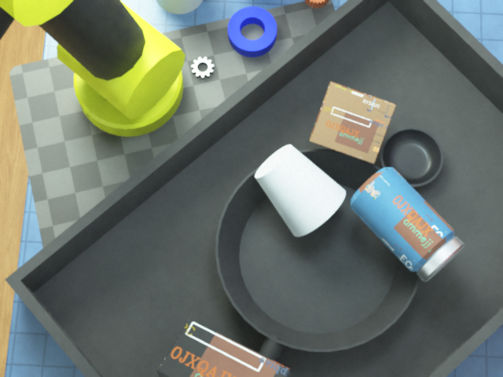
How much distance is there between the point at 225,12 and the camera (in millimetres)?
1310

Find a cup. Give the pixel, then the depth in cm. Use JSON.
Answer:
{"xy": [299, 190], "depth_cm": 114.6}

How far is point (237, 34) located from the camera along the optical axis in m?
1.28

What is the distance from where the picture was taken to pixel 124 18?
1050 millimetres

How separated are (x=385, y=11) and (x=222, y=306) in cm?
43.4

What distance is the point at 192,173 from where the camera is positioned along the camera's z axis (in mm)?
1245

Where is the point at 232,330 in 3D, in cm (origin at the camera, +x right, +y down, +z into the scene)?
(-2.2, 16.5, 118.9)

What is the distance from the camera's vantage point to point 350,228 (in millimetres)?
1220

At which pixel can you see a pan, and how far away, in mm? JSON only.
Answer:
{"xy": [311, 271], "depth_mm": 1205}

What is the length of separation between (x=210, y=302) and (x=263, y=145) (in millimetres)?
205

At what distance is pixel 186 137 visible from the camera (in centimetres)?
118.2

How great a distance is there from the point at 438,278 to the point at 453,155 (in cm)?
15.6

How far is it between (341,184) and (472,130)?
0.18 m

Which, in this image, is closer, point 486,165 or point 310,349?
point 310,349

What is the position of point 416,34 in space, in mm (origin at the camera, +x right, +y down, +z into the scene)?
(210, -195, 1298)

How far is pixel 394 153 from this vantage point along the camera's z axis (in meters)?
1.25

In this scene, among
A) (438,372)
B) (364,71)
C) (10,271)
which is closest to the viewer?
(438,372)

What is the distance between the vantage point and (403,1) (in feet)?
4.19

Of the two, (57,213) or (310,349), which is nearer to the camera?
(310,349)
